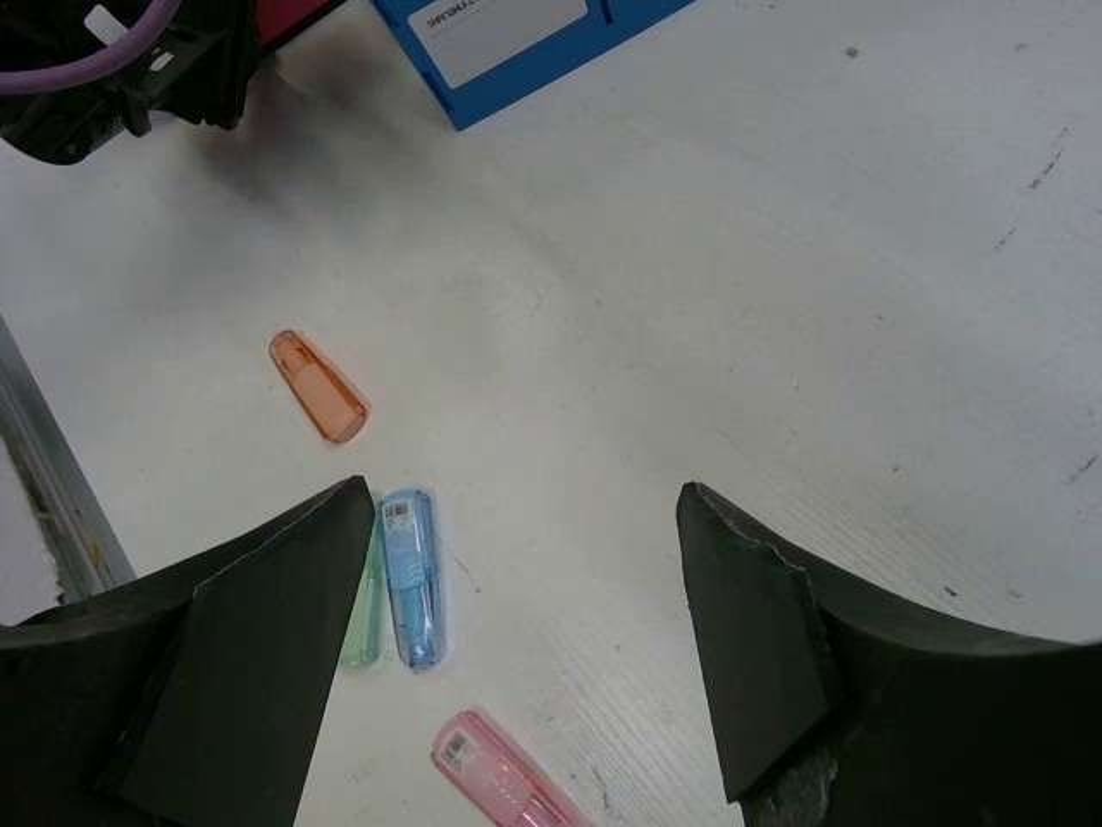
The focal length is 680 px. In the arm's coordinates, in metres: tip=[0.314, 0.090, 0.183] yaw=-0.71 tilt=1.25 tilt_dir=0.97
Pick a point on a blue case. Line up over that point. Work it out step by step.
Blue case: at (598, 35)
Where the gripper would land: (649, 582)
Offset right in the image: about -0.012 m
Offset up in the image: about 0.301 m
Image right, in the arm's axes = (cos(yaw), sin(yaw)) = (cos(-0.71), sin(-0.71)) = (0.758, -0.652)
Image up, in the arm's axes = (-sin(yaw), cos(yaw)) = (0.652, 0.758)
Move = offset right * image right + offset up * image up = -0.012 * (0.758, -0.652) + 0.301 * (0.652, 0.758) = (0.187, 0.236) m
Target = tip + move = (0.314, 0.090) + (0.187, 0.236) = (0.501, 0.326) m
Length of the move = sqrt(0.187^2 + 0.236^2) = 0.301 m
Lined up to begin with (within 0.02 m)? 0.301 >= 0.02, so no
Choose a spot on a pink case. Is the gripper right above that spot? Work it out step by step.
Pink case: at (479, 758)
Where the gripper would land: (649, 582)
Offset right in the image: about -0.074 m
Offset up in the image: about -0.073 m
Image right, in the arm's axes = (cos(yaw), sin(yaw)) = (cos(-0.71), sin(-0.71)) = (0.758, -0.652)
Image up, in the arm's axes = (-sin(yaw), cos(yaw)) = (0.652, 0.758)
Move = offset right * image right + offset up * image up = -0.074 * (0.758, -0.652) + (-0.073) * (0.652, 0.758) = (-0.104, -0.007) m
Target = tip + move = (0.314, 0.090) + (-0.104, -0.007) = (0.210, 0.083) m
Length of the move = sqrt((-0.104)^2 + (-0.007)^2) = 0.104 m
Lined up (within 0.02 m)? 0.104 >= 0.02, so no
